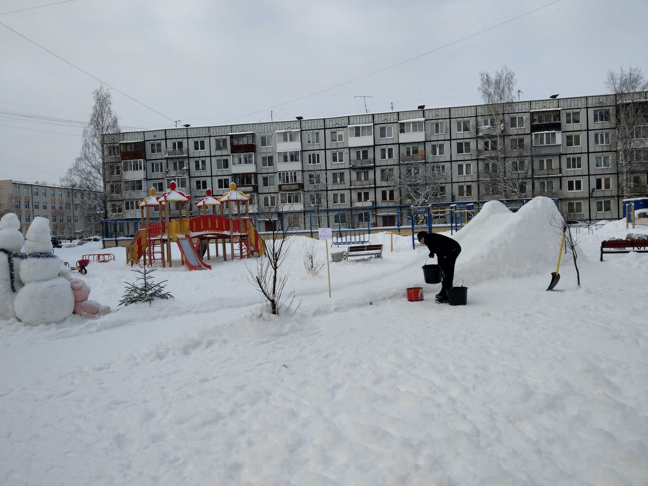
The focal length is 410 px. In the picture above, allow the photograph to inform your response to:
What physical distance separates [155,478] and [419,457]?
6.33ft

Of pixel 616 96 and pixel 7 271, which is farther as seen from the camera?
pixel 616 96

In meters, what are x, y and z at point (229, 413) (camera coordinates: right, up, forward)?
(-0.90, -1.63, 3.92)

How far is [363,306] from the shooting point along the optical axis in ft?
28.7

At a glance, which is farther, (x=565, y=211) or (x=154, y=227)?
(x=565, y=211)

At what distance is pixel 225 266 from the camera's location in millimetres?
16641

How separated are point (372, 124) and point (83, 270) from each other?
3295cm

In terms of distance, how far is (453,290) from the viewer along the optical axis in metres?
8.19

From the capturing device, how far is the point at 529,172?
3809 cm

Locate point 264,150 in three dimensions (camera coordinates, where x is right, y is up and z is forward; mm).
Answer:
(-6417, 10053, 44281)

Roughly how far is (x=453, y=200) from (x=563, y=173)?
34.6ft

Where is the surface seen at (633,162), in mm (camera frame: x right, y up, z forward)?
(26057, 6774, 34500)

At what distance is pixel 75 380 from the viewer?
4.90 meters

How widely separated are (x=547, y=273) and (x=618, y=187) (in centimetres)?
3590

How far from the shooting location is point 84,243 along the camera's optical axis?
3956 cm

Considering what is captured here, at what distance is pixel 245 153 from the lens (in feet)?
143

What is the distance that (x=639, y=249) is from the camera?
13781mm

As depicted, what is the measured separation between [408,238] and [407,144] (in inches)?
849

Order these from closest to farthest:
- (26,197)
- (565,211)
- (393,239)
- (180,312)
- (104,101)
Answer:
(180,312), (393,239), (104,101), (565,211), (26,197)

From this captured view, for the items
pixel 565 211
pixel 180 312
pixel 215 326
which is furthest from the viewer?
pixel 565 211

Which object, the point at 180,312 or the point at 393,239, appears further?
the point at 393,239

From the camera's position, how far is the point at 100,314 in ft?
25.7

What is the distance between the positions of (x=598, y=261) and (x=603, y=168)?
110ft
